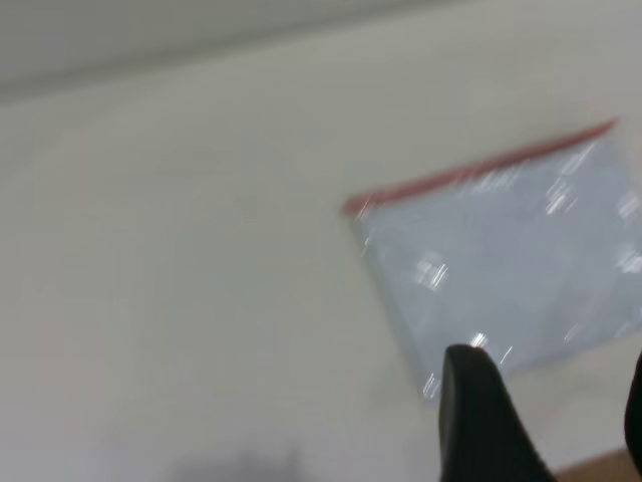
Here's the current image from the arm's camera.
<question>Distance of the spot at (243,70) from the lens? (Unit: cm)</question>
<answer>Looks like 61.1 cm.</answer>
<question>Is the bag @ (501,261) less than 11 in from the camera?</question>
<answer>nope</answer>
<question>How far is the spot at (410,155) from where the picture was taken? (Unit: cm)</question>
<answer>Its depth is about 59.7 cm.</answer>
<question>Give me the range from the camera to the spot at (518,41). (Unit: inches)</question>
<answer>The spot at (518,41) sits about 25.8 in away.</answer>
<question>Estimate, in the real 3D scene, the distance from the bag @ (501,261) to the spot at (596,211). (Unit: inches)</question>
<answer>The distance is about 4.5 in.</answer>
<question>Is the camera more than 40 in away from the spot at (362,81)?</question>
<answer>nope</answer>
